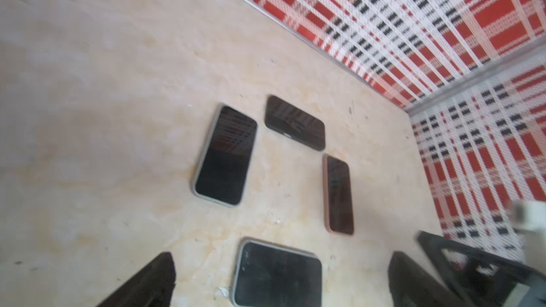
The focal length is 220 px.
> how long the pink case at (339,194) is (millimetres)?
Measured along its longest side, the pink case at (339,194) is about 143 millimetres.
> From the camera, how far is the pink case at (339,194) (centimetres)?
The pink case at (339,194) sits 44.5 centimetres from the camera.
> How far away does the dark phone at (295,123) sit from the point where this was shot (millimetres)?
In this image, the depth of the dark phone at (295,123) is roughly 448 millimetres.
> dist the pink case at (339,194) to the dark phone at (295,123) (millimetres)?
The direct distance between the pink case at (339,194) and the dark phone at (295,123) works out to 162 millimetres.
